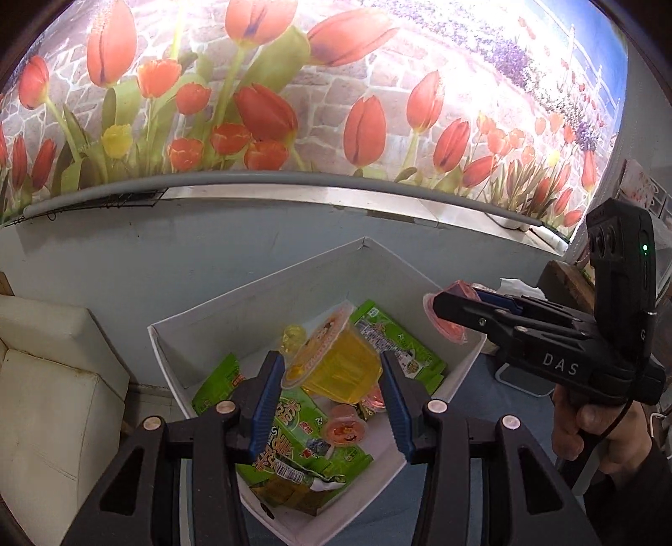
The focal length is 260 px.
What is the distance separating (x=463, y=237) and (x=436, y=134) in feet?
0.73

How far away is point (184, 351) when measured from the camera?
217 millimetres

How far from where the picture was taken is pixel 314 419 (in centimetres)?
24.7

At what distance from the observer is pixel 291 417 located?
24.4 centimetres

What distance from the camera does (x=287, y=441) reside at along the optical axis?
20.2 cm

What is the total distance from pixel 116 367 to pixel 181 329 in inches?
25.07

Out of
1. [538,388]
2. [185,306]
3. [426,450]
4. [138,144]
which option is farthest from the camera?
[185,306]

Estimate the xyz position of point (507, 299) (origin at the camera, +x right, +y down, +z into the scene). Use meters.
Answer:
(0.135, 0.008, 0.166)

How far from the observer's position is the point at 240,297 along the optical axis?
23.6 centimetres

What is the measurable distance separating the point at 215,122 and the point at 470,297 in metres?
0.32

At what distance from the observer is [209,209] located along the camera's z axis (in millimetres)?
349

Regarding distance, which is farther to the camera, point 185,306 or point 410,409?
point 185,306

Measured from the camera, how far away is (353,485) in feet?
0.65

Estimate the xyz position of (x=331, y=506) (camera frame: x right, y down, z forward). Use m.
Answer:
(0.000, 0.203, 0.179)

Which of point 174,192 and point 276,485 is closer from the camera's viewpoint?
point 276,485

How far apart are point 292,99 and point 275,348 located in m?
0.31

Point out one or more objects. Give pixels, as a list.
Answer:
- yellow jelly cup [336,361]

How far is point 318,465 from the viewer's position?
0.19 m
